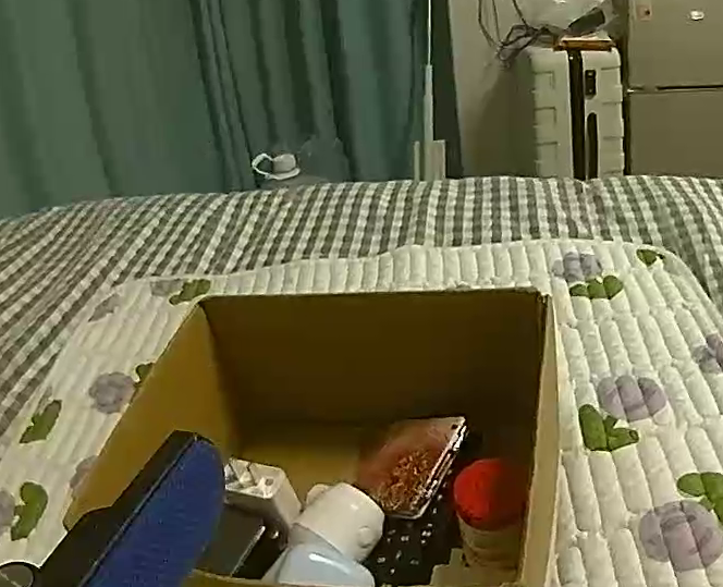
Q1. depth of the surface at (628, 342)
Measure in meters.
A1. 0.456 meters

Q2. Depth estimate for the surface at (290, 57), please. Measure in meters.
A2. 2.331 meters

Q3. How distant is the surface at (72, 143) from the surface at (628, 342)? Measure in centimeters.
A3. 150.7 centimeters

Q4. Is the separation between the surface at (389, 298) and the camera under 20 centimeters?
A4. no

